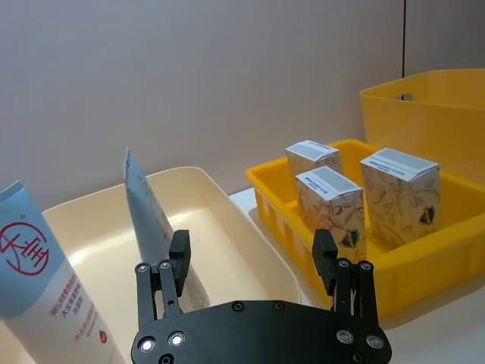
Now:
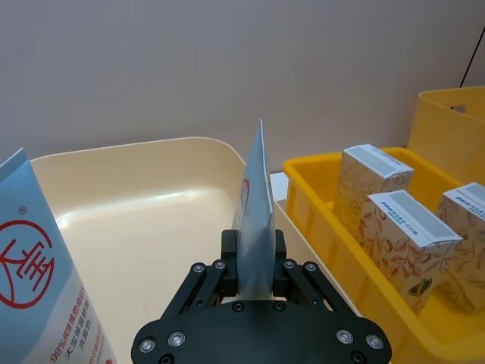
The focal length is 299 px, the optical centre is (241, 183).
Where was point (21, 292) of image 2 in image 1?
[25, 265]
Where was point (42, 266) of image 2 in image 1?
[40, 253]
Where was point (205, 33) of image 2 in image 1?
[162, 87]
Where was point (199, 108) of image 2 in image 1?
[172, 145]
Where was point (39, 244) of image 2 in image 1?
[37, 239]
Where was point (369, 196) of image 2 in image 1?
[296, 176]
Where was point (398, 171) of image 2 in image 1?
[326, 153]
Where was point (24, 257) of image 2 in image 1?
[26, 245]
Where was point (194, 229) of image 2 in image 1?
hidden
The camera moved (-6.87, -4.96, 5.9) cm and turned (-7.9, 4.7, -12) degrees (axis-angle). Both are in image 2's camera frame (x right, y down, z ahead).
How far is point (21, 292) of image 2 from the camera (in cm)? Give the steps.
Match in image 1: (25, 265)
Lens distortion: small
Corrected for the turn = (25, 265) rotated by (7.9, -4.7, 12) degrees = (-19, 175)
Disparity in y = 175 − 292 = -117 px
Pixels from centre = 175 − 183 = -8 px
Depth = (focal length × move down − pixels from centre × move ahead) ÷ disparity = (299 × (-4.96) − (-8) × 5.9) ÷ (-117) = (-1483.04 − (-47.2)) ÷ (-117) = -1435.84 ÷ (-117) = 12.3 cm
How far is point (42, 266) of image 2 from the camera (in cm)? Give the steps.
Match in image 1: (40, 253)
Lens distortion: small
Corrected for the turn = (40, 253) rotated by (7.9, -4.7, 12) degrees = (-1, 166)
Disparity in y = 166 − 266 = -100 px
Pixels from centre = 166 − 183 = -17 px
Depth = (focal length × move down − pixels from centre × move ahead) ÷ disparity = (299 × (-4.96) − (-17) × 5.9) ÷ (-100) = (-1483.04 − (-100.3)) ÷ (-100) = -1382.74 ÷ (-100) = 13.8 cm
